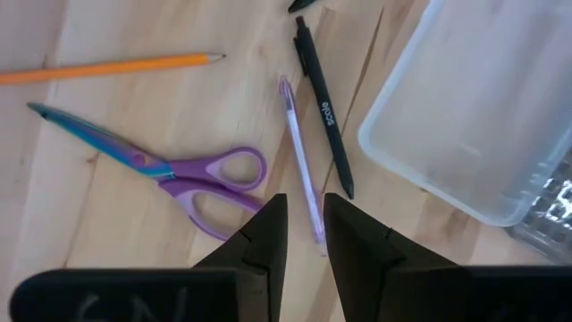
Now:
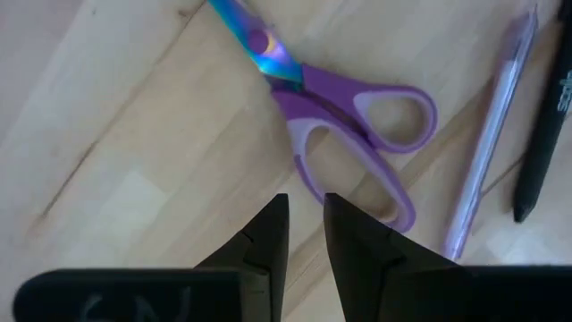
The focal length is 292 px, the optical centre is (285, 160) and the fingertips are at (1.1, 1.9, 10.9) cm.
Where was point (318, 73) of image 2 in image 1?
[179, 163]
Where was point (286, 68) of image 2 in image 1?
[161, 168]
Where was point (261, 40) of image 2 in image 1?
[140, 160]
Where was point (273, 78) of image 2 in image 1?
[156, 177]
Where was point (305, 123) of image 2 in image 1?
[186, 195]
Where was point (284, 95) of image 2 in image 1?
[167, 184]
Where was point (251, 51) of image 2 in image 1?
[136, 168]
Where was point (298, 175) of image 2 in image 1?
[197, 226]
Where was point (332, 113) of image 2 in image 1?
[199, 182]
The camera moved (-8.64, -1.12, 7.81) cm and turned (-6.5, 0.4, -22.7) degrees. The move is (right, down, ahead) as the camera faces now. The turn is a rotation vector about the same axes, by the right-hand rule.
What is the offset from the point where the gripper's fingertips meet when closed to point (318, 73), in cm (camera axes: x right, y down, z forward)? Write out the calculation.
Match in image 1: (179, 163)
Lens distortion: small
With the camera's turn undone = (179, 163) rotated by (6.5, -0.4, 22.7) degrees = (189, 88)
Shift in x = 189 − 318 = -129 px
Pixels from centre = 189 − 285 = -96 px
Depth = (focal length × move right − pixels from centre × move ahead) / shift = (292 × (-8.64) − (-96) × 7.81) / (-129) = (-2522.88 − (-749.76)) / (-129) = -1773.12 / (-129) = 13.7 cm
Right of the camera = (x − centre x) × depth / focal length = (318 − 285) × 13.7 / 292 = 1.5 cm
Down from the camera = (y − centre y) × depth / focal length = (73 − 160) × 13.7 / 292 = -4.1 cm
From the fingertips = (right, down, depth) − fingertips = (1.5, -4.1, 13.7) − (1.1, 1.9, 10.9) = (0.4, -6.0, 2.8) cm
Between the fingers? no
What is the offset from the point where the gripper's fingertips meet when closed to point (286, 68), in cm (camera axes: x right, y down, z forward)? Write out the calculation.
Match in image 1: (161, 168)
Lens distortion: small
With the camera's turn undone = (161, 168) rotated by (6.5, -0.4, 22.7) degrees = (170, 86)
Shift in x = 170 − 286 = -116 px
Pixels from centre = 170 − 285 = -115 px
Depth = (focal length × move right − pixels from centre × move ahead) / shift = (292 × (-8.64) − (-115) × 7.81) / (-116) = (-2522.88 − (-898.15)) / (-116) = -1624.73 / (-116) = 14.0 cm
Right of the camera = (x − centre x) × depth / focal length = (286 − 285) × 14.0 / 292 = 0.0 cm
Down from the camera = (y − centre y) × depth / focal length = (68 − 160) × 14.0 / 292 = -4.4 cm
From the fingertips = (right, down, depth) − fingertips = (0.0, -4.4, 14.0) − (1.1, 1.9, 10.9) = (-1.1, -6.3, 3.1) cm
Between the fingers? no
